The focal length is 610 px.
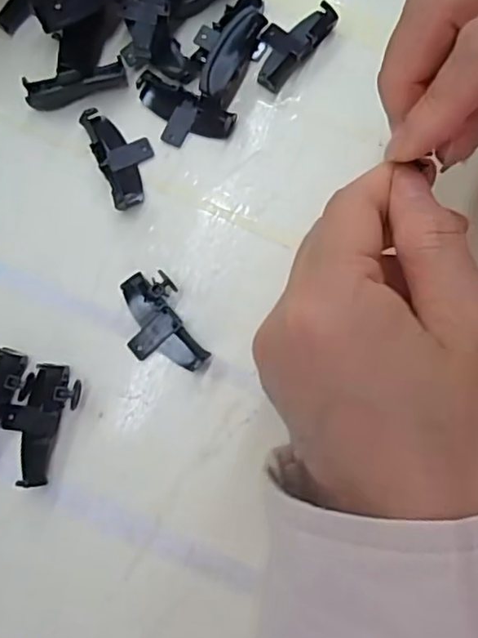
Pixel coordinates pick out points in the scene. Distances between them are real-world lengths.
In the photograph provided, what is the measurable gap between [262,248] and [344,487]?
0.108 m

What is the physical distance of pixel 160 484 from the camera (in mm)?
237

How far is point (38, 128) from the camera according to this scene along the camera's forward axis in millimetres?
243

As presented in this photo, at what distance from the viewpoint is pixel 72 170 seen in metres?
0.243

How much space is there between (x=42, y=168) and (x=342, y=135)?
0.124 m

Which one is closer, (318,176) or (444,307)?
(444,307)

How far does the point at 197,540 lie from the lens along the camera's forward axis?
23.6cm

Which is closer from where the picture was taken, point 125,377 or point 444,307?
point 444,307

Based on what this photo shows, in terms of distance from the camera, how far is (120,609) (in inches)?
9.28

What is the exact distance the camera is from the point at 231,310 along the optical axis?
238 mm

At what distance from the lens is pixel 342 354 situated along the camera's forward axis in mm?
149

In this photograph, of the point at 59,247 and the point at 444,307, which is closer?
the point at 444,307

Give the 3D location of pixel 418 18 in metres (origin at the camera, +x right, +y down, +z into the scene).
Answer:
(0.053, -0.087, 0.161)

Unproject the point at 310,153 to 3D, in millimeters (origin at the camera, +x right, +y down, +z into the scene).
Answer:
(30, -69, 239)

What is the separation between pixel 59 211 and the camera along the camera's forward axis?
243 millimetres

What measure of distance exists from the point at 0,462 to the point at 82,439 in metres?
0.030

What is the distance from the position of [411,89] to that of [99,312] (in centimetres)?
14.1

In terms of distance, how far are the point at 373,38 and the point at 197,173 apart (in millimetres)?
95

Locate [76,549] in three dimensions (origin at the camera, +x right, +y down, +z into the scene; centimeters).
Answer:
(-5.7, 7.8, 23.8)

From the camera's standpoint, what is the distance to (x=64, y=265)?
24.2 centimetres

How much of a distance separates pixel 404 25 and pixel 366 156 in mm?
75
